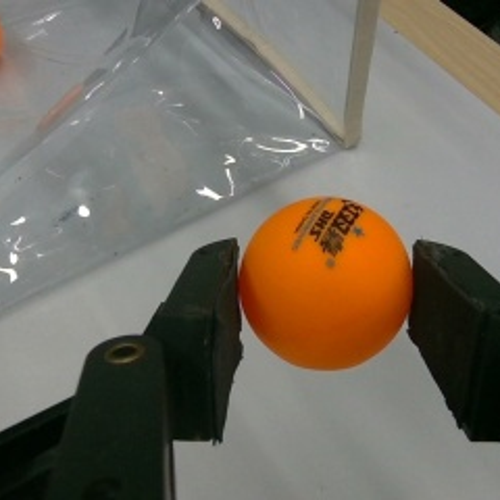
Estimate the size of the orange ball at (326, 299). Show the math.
Physical span ≈ 3.4 cm
Edge pixels: (326, 198), (326, 369)
Span in pixels = 369 − 198 = 171 px
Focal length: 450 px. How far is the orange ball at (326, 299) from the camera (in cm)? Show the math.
Distance = focal length × physical span / span in pixels = 450 × 3.4 / 171 = 8.9 cm
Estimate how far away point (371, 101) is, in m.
0.293
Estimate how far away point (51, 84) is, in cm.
26.8
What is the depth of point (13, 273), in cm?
20.5
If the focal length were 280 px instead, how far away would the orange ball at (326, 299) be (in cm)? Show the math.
Distance = focal length × physical span / span in pixels = 280 × 3.4 / 171 = 5.6 cm
